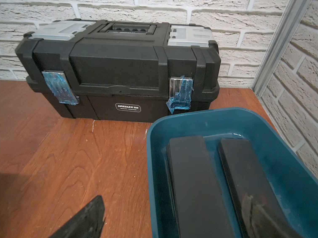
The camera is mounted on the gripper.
What is the length of the black toolbox at <117, 69> at its widest or tallest, whichever is longer (cm)?
=> Around 36.9 centimetres
